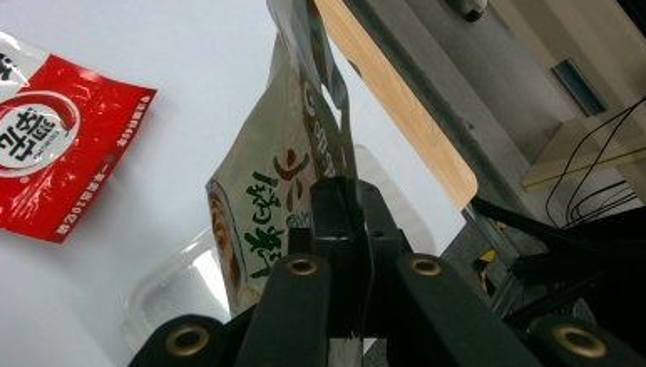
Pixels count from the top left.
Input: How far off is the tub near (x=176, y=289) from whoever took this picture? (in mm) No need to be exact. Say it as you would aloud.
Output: Three hundred five millimetres.
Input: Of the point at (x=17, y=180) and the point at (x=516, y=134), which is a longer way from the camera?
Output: The point at (x=516, y=134).
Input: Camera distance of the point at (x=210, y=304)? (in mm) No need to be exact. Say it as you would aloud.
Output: Three hundred fourteen millimetres.
